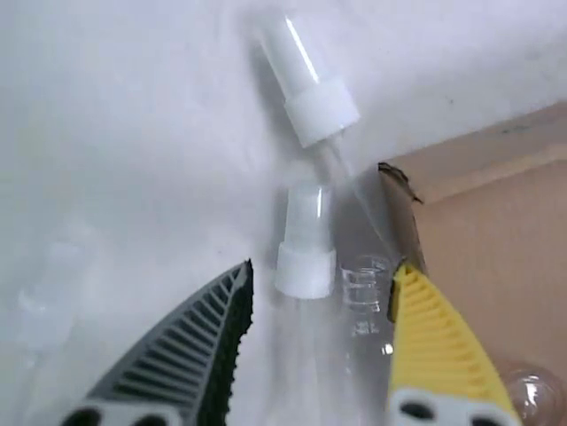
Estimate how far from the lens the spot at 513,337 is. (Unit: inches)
The depth is 6.9in.
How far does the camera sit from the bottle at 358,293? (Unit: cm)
Maybe 17.5cm.
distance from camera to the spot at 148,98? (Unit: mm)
I'd estimate 162mm.
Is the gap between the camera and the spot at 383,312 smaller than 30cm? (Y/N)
Y.
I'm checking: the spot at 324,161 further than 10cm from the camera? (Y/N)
Y.
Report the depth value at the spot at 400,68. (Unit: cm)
15.4cm.
